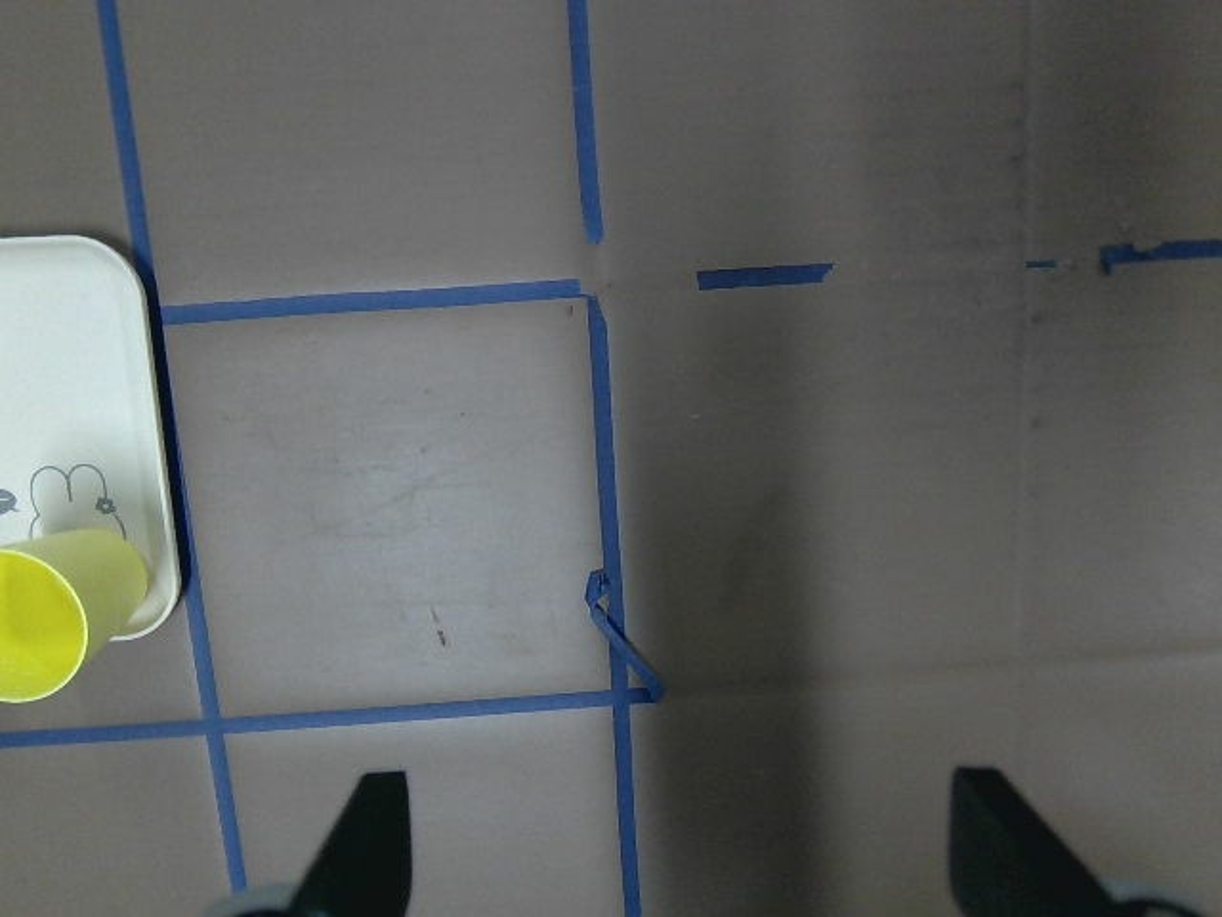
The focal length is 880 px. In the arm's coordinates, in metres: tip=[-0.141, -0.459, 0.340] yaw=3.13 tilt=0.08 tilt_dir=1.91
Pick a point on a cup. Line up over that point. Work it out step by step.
Cup: pixel (73, 587)
Spot straight below the gripper: (621, 456)
Gap right in the image ≈ -0.264 m
Gap up in the image ≈ -0.045 m
Image right, in the arm's axes = (cos(yaw), sin(yaw)) = (cos(3.13), sin(3.13)) = (-1.000, 0.012)
Image up, in the arm's axes = (-sin(yaw), cos(yaw)) = (-0.012, -1.000)
Move = gap right × image right + gap up × image up = -0.264 × (-1.000, 0.012) + (-0.045) × (-0.012, -1.000) = (0.265, 0.042) m
Goal = tip + move = (-0.141, -0.459) + (0.265, 0.042) = (0.124, -0.417) m
Length of the move = √(0.265² + 0.042²) = 0.268 m
Lined up to begin with (within 0.02 m)? 0.268 ≥ 0.02, so no
